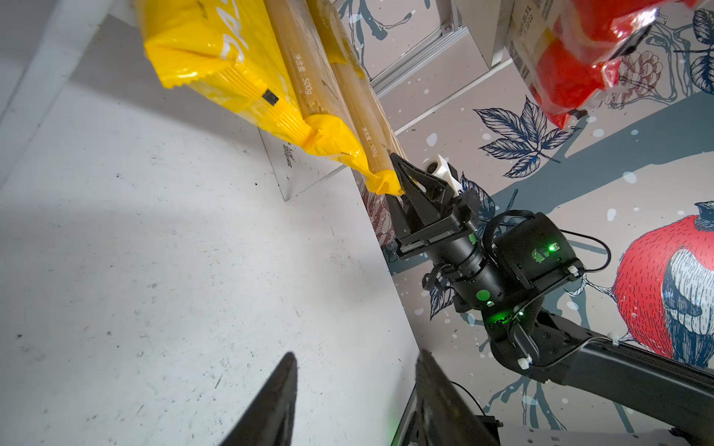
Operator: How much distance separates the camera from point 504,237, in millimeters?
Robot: 291
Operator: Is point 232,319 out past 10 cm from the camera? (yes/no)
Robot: yes
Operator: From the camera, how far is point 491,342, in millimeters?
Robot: 285
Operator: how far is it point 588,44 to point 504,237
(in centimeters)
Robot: 19.8
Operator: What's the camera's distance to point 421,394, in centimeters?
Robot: 8.7
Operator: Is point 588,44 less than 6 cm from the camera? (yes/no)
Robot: no
